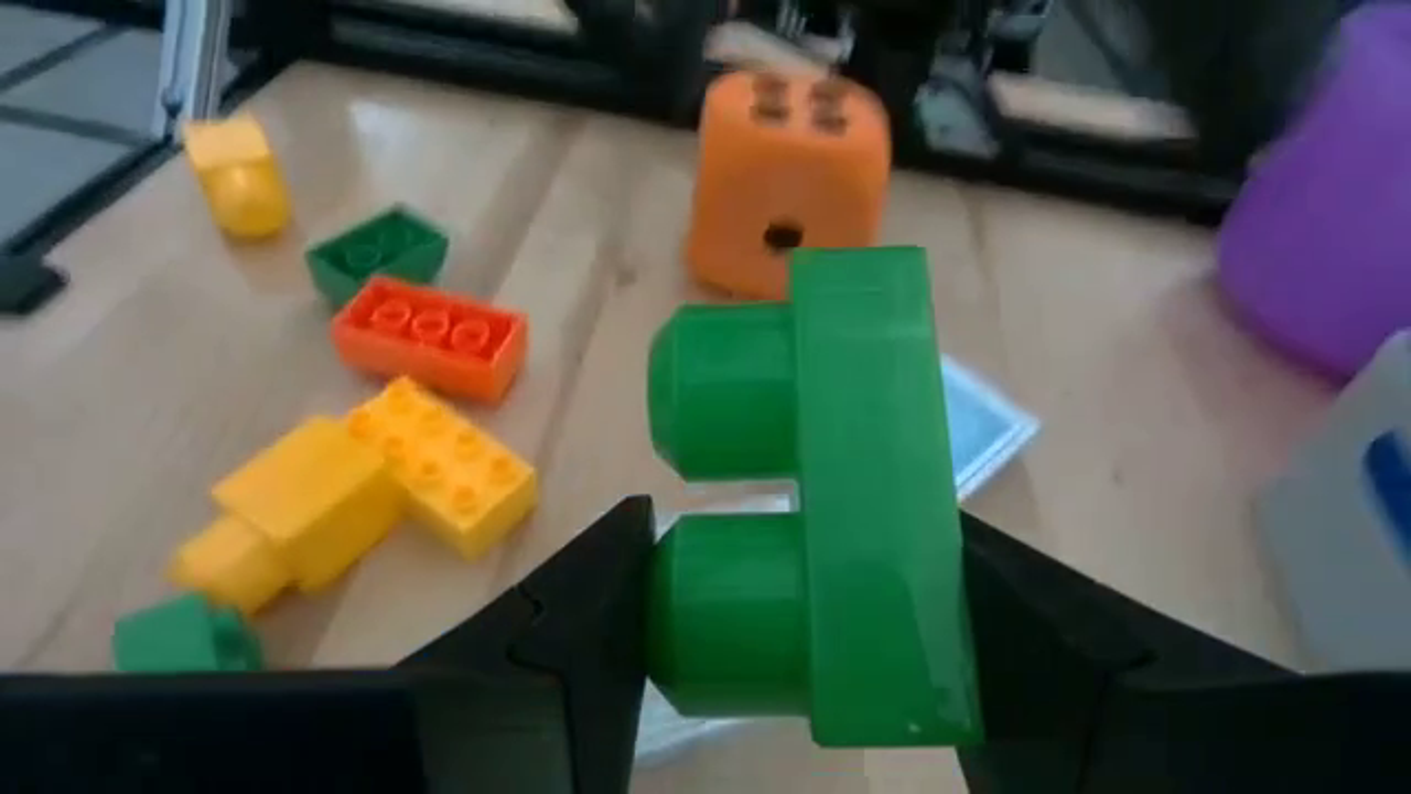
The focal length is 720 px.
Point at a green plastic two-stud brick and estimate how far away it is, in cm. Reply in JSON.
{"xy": [810, 616], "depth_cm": 8.2}
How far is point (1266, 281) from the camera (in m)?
0.359
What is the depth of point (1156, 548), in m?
0.269
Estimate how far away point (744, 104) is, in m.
0.293
